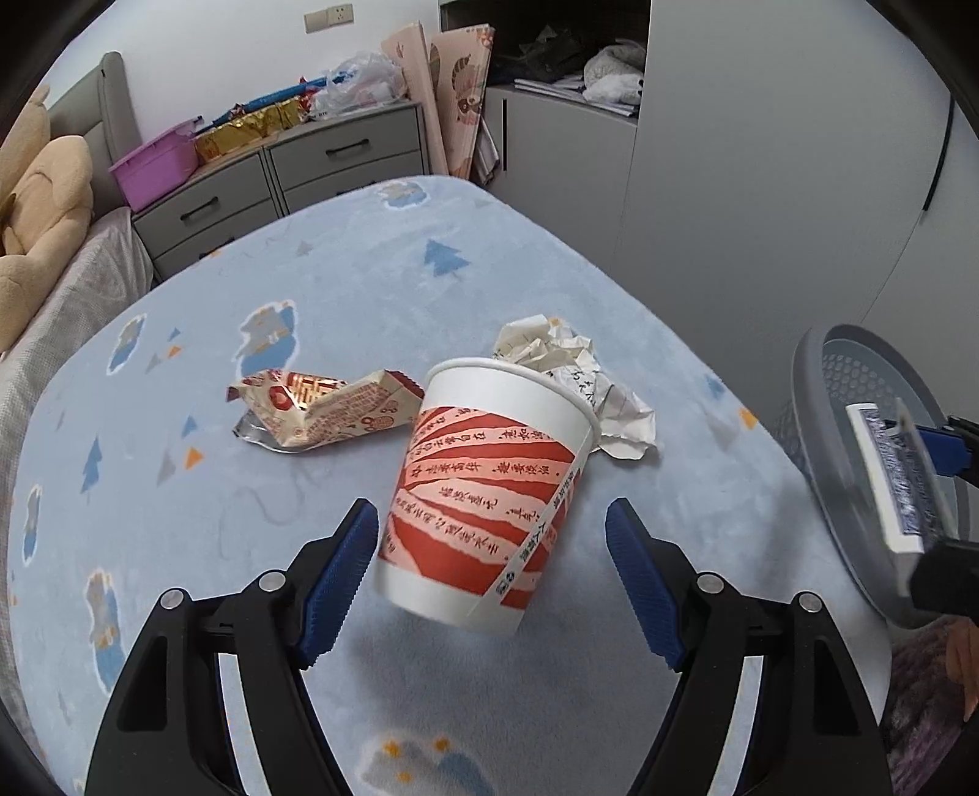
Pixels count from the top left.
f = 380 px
Rebuilding this photo as paper cutout layers, should the red-and-white paper cup be placed in front of the snack wrapper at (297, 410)?
yes
If the image were flipped vertically, which would be further left, the snack wrapper or the red-and-white paper cup?
the snack wrapper
If the snack wrapper slid sideways at a constant speed, which way, right or left, would get it out of the photo sooner?
left
Suppose the snack wrapper and the red-and-white paper cup were aligned directly in front of the lens, one behind the other. Which would hide the other, the red-and-white paper cup or the snack wrapper?
the red-and-white paper cup
